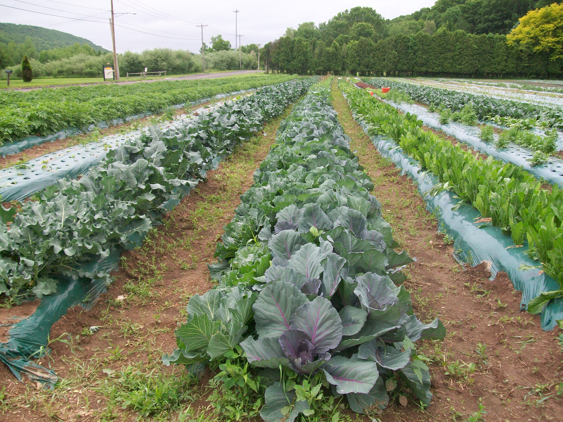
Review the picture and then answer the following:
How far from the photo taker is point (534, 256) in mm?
2895

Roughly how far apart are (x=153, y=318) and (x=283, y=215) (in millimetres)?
1543

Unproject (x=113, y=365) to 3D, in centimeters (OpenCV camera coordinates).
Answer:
(-129, 118, 248)

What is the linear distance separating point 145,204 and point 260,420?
2.93 metres

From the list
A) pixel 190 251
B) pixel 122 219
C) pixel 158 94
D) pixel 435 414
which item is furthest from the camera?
pixel 158 94

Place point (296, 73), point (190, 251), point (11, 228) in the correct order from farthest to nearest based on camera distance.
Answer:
point (296, 73) → point (190, 251) → point (11, 228)

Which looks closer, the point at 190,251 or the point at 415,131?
the point at 190,251

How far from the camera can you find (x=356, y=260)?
2373mm

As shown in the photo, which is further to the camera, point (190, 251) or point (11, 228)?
point (190, 251)

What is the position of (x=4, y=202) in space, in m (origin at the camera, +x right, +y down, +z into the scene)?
(-3.91, -0.12, 4.59)

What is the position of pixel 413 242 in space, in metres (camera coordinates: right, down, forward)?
(1.76, 0.42, 4.33)

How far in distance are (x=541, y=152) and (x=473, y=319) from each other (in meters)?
5.03

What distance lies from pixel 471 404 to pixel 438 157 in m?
4.03

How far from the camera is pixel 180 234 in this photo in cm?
456

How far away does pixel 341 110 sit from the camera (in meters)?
16.4

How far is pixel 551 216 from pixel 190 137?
5.28 m

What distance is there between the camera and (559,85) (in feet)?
94.5

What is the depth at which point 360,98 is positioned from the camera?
15375mm

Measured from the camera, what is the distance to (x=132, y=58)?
176 feet

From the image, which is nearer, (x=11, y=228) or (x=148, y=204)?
(x=11, y=228)

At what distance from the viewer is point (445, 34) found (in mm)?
48469

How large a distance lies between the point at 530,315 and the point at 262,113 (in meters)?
10.1

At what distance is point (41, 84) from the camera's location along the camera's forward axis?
25094 millimetres
